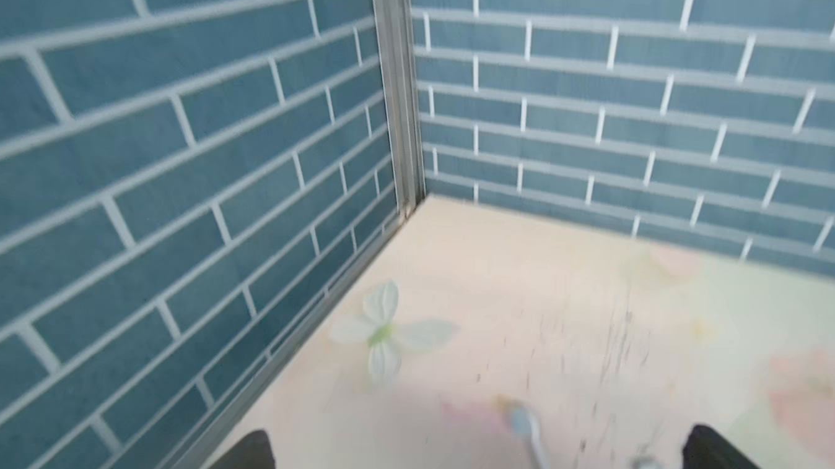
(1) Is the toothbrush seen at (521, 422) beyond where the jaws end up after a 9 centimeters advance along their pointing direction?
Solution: yes
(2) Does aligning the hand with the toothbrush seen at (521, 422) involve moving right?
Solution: yes
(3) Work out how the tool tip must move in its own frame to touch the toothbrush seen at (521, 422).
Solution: 3.4 centimeters to the right, 19.9 centimeters down, 14.9 centimeters forward
